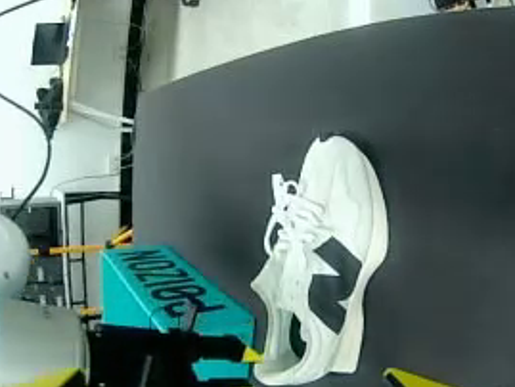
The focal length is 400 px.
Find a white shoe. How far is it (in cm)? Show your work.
Position in the image: (324, 267)
Endpoints: (296, 384), (345, 137)
Apparent size = sqrt((345 - 296)^2 + (384 - 137)^2) = 252 px
Real size ≈ 27.9 cm
Distance = focal length * real size / apparent size = 400 * 27.9 / 252 = 44.3 cm
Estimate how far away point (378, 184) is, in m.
0.410
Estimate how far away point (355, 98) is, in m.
0.443
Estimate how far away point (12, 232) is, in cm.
32.6
